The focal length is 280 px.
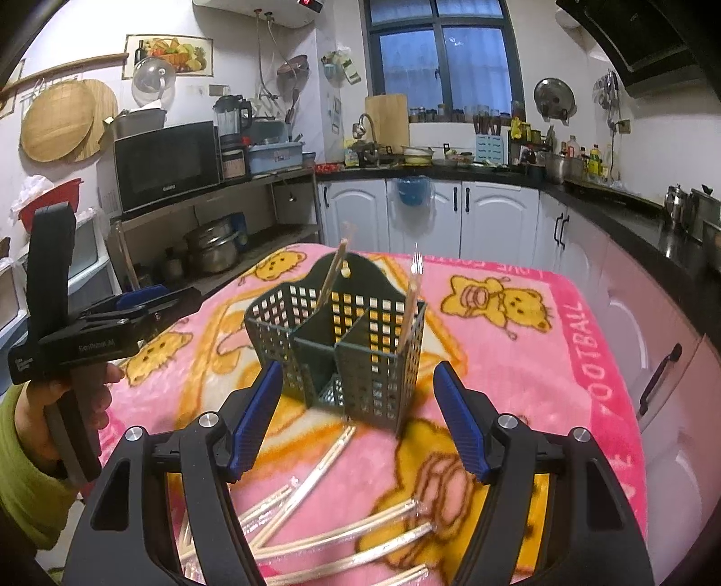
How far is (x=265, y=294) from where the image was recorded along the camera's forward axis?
302 mm

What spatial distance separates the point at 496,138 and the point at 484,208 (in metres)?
0.682

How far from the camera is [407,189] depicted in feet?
4.126

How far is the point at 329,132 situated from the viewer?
173.0cm

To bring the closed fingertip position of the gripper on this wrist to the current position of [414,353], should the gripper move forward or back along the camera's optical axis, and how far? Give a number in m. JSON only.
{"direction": "forward", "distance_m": 0.121}

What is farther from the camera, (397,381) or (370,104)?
(370,104)

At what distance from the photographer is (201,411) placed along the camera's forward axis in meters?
0.294

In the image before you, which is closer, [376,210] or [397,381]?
[397,381]

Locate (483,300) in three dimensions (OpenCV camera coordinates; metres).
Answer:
(0.233, 0.008, 0.475)

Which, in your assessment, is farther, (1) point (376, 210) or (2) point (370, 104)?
(2) point (370, 104)

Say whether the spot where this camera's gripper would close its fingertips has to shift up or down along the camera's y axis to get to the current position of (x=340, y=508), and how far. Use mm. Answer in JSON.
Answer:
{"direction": "down", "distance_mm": 151}

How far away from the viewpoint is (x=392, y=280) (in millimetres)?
573

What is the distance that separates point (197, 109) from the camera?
1.046 m

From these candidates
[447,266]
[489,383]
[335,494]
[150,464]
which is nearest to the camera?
[150,464]

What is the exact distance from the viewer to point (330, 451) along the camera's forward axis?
0.244 meters

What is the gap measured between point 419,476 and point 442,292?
36.2cm

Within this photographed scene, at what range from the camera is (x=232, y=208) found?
146.2cm

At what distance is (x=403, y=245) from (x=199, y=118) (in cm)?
138.4

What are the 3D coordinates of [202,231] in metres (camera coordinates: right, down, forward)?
(-0.652, -0.272, 1.010)

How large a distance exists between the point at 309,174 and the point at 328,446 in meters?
1.548

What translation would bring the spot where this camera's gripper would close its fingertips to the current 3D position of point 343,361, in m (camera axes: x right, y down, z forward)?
(-0.014, 0.021, 0.111)

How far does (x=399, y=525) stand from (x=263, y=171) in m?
1.447

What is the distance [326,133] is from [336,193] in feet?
1.863

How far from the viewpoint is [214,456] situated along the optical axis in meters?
0.061

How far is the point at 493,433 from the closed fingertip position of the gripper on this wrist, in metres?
0.071

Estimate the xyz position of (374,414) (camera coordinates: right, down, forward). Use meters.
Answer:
(0.017, 0.119, 0.262)

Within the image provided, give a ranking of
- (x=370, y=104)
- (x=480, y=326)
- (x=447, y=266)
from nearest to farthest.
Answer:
1. (x=480, y=326)
2. (x=447, y=266)
3. (x=370, y=104)
